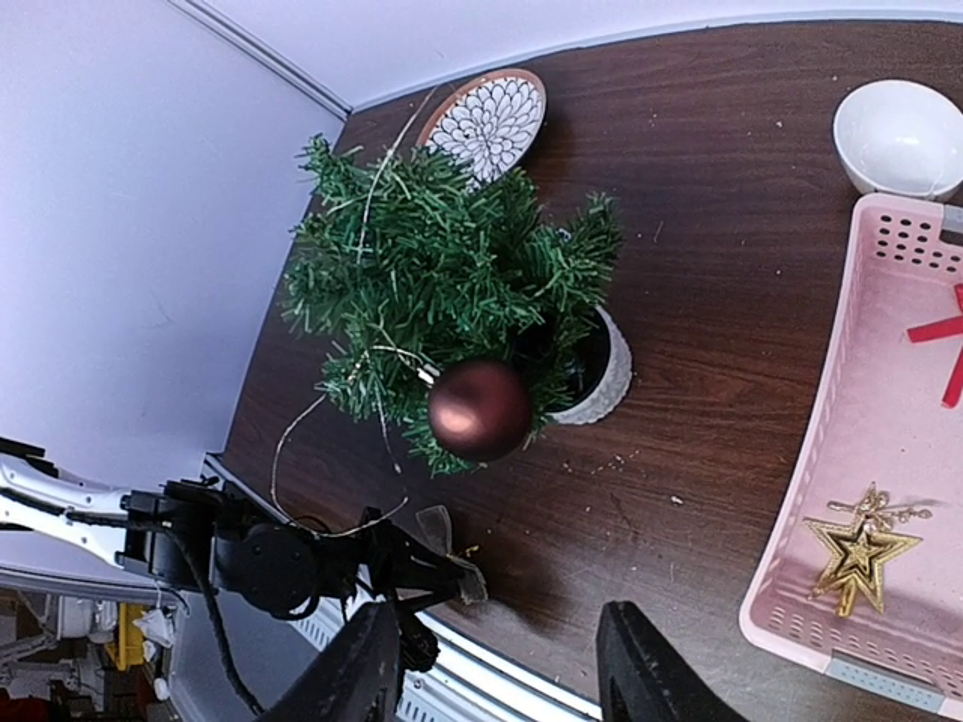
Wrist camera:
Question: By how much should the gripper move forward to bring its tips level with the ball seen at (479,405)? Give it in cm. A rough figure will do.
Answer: about 13 cm

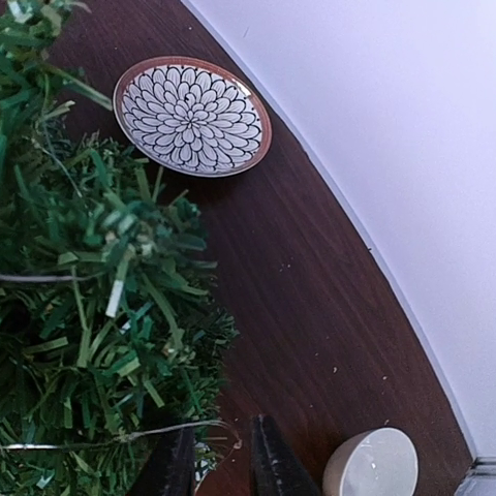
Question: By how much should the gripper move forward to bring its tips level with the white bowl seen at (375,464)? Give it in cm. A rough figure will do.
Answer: about 13 cm

